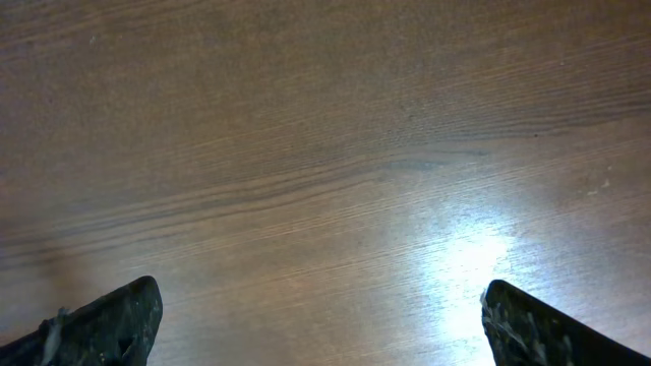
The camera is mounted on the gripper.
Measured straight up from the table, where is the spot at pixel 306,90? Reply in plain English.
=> It's 0 mm up.
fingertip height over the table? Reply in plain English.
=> The drop is 201 mm.
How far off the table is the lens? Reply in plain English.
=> The camera is at 284 mm.
